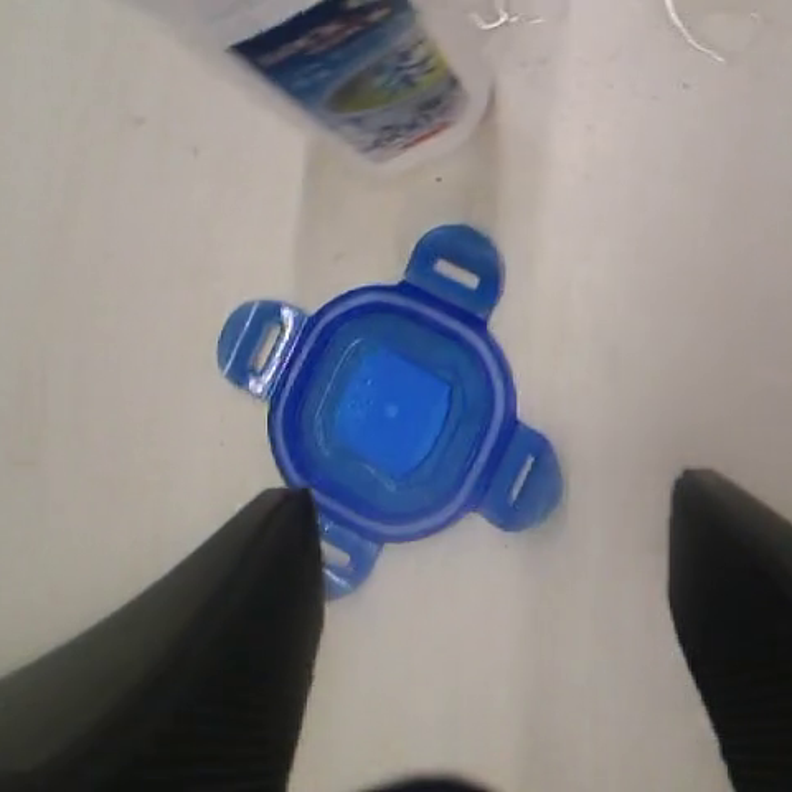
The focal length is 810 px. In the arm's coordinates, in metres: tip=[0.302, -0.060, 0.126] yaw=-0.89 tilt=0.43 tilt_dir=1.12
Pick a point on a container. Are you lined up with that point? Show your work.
Container: at (390, 75)
Spot straight below the gripper: (575, 468)
Offset right in the image ≈ -0.043 m
Offset up in the image ≈ 0.108 m
Image right, in the arm's axes = (cos(yaw), sin(yaw)) = (cos(-0.89), sin(-0.89)) = (0.629, -0.777)
Image up, in the arm's axes = (-sin(yaw), cos(yaw)) = (0.777, 0.629)
Move = offset right · image right + offset up · image up = -0.043 · (0.629, -0.777) + 0.108 · (0.777, 0.629) = (0.057, 0.101) m
Target = tip + move = (0.302, -0.060) + (0.057, 0.101) = (0.359, 0.041) m
Length of the move = √(0.057² + 0.101²) = 0.116 m
Lined up (within 0.02 m)? 0.116 ≥ 0.02, so no
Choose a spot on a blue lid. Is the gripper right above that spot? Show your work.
Blue lid: at (390, 391)
Spot straight below the gripper: (575, 468)
Offset right in the image ≈ -0.063 m
Offset up in the image ≈ 0.025 m
Image right, in the arm's axes = (cos(yaw), sin(yaw)) = (cos(-0.89), sin(-0.89)) = (0.629, -0.777)
Image up, in the arm's axes = (-sin(yaw), cos(yaw)) = (0.777, 0.629)
Move = offset right · image right + offset up · image up = -0.063 · (0.629, -0.777) + 0.025 · (0.777, 0.629) = (-0.020, 0.065) m
Target = tip + move = (0.302, -0.060) + (-0.020, 0.065) = (0.282, 0.005) m
Length of the move = √((-0.020)² + 0.065²) = 0.068 m
Lined up (within 0.02 m)? 0.068 ≥ 0.02, so no
